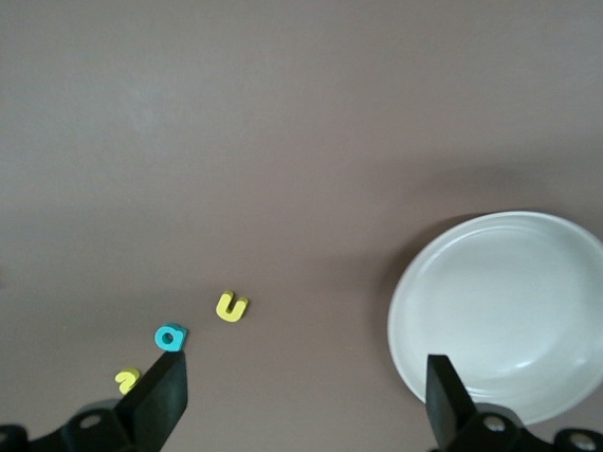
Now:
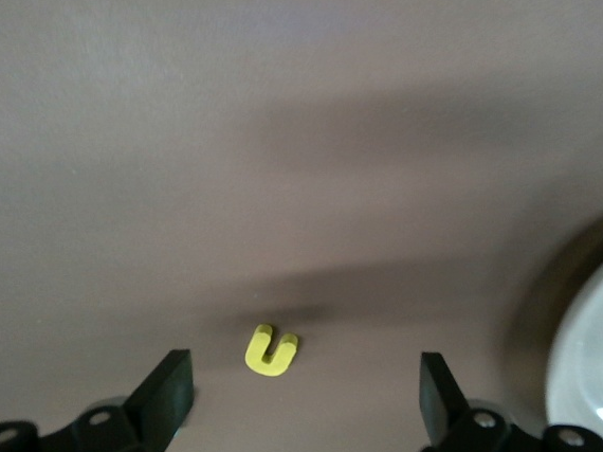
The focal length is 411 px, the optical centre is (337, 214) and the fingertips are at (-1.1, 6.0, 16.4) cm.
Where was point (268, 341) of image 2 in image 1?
[229, 299]
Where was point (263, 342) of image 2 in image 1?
[226, 300]
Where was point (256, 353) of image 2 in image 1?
[222, 306]
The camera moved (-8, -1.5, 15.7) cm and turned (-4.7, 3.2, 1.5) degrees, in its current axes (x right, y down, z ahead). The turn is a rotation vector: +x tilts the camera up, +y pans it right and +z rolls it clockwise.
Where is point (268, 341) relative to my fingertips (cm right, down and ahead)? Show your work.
Same point in image 1: (229, 299)
Lens distortion: small
Without the rotation = (229, 299) rotated by (4.7, -3.2, -1.5) degrees = (208, 269)
Disparity in y = 269 - 341 = -72 px
Pixels from centre = 269 - 214 = 55 px
Depth = (focal length * move down - pixels from centre * move ahead) / disparity = (411 * (-1.5) - 55 * 15.7) / (-72) = (-616.5 - 863.5) / (-72) = -1480 / (-72) = 20.6 cm
Right of the camera = (x - centre x) * depth / focal length = (268 - 337) * 20.6 / 411 = -3.5 cm
Down from the camera = (y - centre y) * depth / focal length = (341 - 214) * 20.6 / 411 = 6.4 cm
From the fingertips = (right, down, depth) - fingertips = (-3.5, 6.4, 20.6) - (-1.1, 6.0, 16.4) = (-2.4, 0.4, 4.2) cm
Would closing now pinch that exact spot? no
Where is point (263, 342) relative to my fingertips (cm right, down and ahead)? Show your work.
Same point in image 1: (226, 300)
Lens distortion: small
Without the rotation = (226, 300) rotated by (4.7, -3.2, -1.5) degrees = (205, 270)
Disparity in y = 270 - 342 = -72 px
Pixels from centre = 270 - 214 = 56 px
Depth = (focal length * move down - pixels from centre * move ahead) / disparity = (411 * (-1.5) - 56 * 15.7) / (-72) = (-616.5 - 879.2) / (-72) = -1495.7 / (-72) = 20.8 cm
Right of the camera = (x - centre x) * depth / focal length = (263 - 337) * 20.8 / 411 = -3.7 cm
Down from the camera = (y - centre y) * depth / focal length = (342 - 214) * 20.8 / 411 = 6.5 cm
From the fingertips = (right, down, depth) - fingertips = (-3.7, 6.5, 20.8) - (-1.1, 6.0, 16.4) = (-2.6, 0.5, 4.4) cm
Would closing now pinch that exact spot? no
